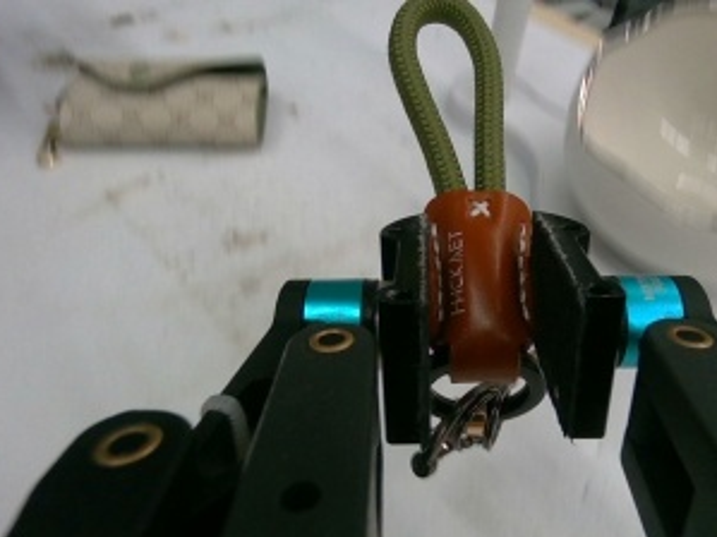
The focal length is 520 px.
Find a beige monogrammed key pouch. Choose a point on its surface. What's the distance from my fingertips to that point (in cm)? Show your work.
Where the fingertips would meet: at (478, 327), depth ≈ 11.2 cm
Beige monogrammed key pouch: at (137, 101), depth ≈ 27.2 cm
Forward = object depth − fingertip depth = 27.2 − 11.2 = 16.0 cm
Right of the fingertips ≈ -16.7 cm
Down from the fingertips ≈ -10.7 cm
Distance = √(forward² + right² + down²) = √(16.0² + (-16.7)² + (-10.7)²) = 25.5 cm
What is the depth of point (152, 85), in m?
0.273
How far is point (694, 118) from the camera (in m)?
0.269
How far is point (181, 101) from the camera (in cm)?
27.6
